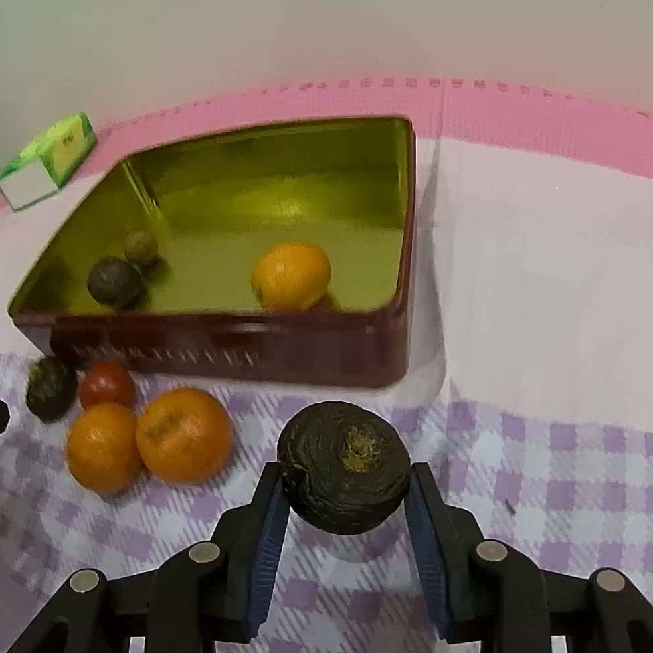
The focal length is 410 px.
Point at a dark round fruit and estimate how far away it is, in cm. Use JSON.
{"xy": [346, 465], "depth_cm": 11.0}
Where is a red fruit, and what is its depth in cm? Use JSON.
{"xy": [106, 381], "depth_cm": 17.9}
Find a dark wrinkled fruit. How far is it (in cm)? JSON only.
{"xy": [50, 381], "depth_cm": 19.0}
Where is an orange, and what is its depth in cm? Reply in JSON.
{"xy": [183, 429], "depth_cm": 15.1}
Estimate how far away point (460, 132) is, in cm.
30.6
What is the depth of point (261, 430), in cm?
18.1
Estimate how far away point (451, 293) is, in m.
0.21
